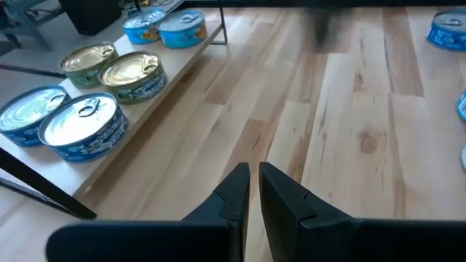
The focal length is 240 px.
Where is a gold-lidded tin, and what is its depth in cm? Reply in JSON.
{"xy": [83, 62], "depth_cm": 35.5}
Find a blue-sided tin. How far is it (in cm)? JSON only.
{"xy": [182, 28], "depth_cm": 39.0}
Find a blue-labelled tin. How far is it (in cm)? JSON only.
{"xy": [84, 127], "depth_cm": 25.2}
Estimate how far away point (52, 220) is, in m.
0.27
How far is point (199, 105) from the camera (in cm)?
36.6
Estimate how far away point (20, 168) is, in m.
0.18
